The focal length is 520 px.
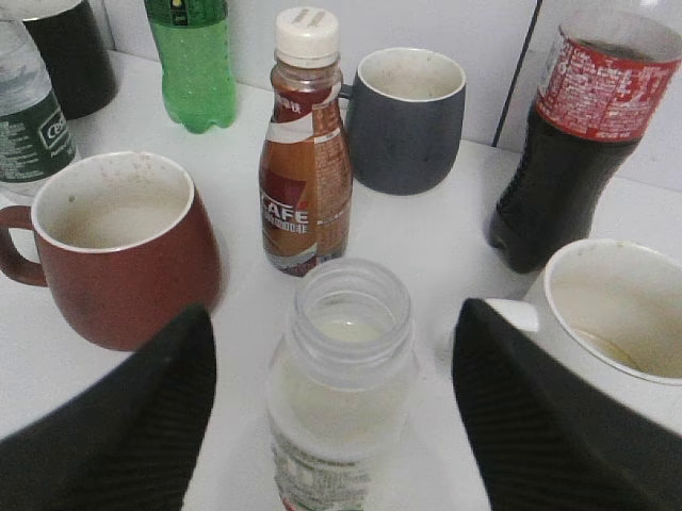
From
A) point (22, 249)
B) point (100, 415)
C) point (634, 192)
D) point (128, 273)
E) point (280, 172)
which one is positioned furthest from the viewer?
point (634, 192)

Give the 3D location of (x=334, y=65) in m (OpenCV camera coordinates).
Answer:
(-0.005, -0.083, 0.256)

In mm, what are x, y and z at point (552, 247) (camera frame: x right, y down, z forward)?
(129, 7, 325)

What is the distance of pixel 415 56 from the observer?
1.304 ft

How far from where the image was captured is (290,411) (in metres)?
0.17

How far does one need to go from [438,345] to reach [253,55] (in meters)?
0.33

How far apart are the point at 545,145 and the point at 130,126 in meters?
0.34

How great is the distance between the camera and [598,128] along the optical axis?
0.27 metres

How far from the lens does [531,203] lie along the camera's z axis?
0.32 meters

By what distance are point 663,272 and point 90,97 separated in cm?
44.3

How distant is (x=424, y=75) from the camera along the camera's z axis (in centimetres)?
40.1

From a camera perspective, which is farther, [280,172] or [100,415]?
[280,172]

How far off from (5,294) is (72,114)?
7.71 inches

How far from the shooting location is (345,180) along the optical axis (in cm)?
30.2

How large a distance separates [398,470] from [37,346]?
20.5cm

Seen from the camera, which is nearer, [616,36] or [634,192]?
[616,36]

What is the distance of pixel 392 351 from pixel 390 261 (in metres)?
0.20

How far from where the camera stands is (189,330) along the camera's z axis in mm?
107

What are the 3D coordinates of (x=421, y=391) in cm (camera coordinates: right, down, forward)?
(4.2, 8.4, 28.3)

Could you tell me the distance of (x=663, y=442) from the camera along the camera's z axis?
70 mm

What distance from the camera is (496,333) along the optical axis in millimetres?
104

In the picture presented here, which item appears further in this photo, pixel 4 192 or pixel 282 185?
pixel 4 192

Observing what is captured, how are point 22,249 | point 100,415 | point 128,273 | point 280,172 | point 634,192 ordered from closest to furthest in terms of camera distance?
point 100,415 → point 128,273 → point 280,172 → point 22,249 → point 634,192
